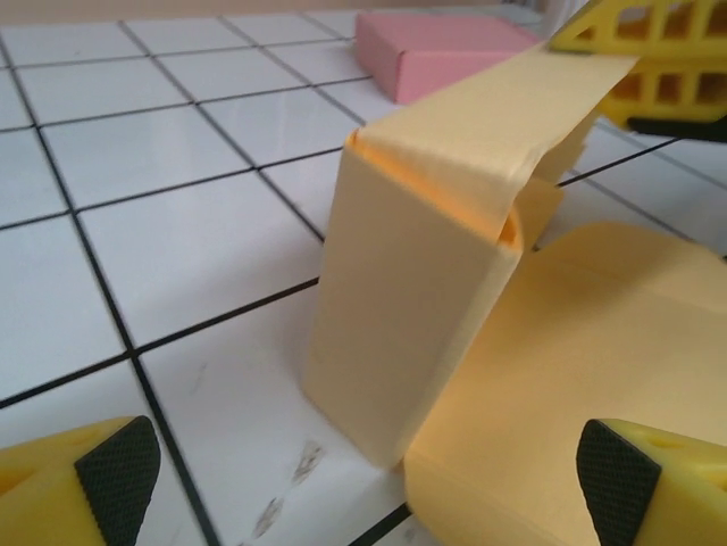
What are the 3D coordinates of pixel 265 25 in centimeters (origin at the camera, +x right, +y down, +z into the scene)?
(-10.3, -26.7, 47.8)

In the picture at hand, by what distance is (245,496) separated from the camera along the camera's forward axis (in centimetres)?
13.6

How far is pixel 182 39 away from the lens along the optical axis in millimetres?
418

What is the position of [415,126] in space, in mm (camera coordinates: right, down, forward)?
(12, -32, 97)

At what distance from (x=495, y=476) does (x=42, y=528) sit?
0.13m

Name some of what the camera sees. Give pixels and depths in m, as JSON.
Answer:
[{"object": "pink box", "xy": [437, 51], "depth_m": 0.349}]

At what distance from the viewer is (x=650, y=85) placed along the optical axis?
0.476 feet

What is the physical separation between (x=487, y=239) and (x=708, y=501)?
0.05 m

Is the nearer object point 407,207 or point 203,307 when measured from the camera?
point 407,207

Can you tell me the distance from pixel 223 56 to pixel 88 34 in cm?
12.3

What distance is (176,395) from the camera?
0.16m

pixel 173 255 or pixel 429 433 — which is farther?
pixel 173 255

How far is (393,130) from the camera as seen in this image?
0.315 ft

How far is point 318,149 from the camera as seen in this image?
0.976 ft

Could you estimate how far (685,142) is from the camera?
38.2 centimetres

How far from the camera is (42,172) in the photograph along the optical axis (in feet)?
0.80

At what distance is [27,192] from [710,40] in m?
0.29

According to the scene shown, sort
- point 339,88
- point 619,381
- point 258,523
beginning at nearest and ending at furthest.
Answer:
point 258,523 → point 619,381 → point 339,88
